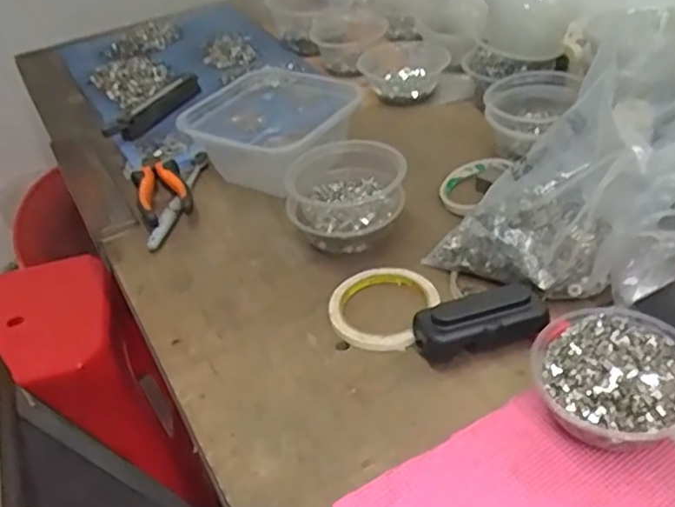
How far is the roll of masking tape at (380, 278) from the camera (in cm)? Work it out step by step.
Opposite edges: (328, 301), (440, 301)
True size ≈ 10.1 cm
Apparent size = 440 − 328 = 112 px
Focal length ≈ 660 px
Depth = focal length × true size ÷ apparent size = 660 × 10.1 ÷ 112 = 59.5 cm
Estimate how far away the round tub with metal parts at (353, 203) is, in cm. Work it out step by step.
Opposite edges: (286, 196), (405, 196)
True size ≈ 11.9 cm
Apparent size = 405 − 286 = 119 px
Depth = focal length × true size ÷ apparent size = 660 × 11.9 ÷ 119 = 66.0 cm
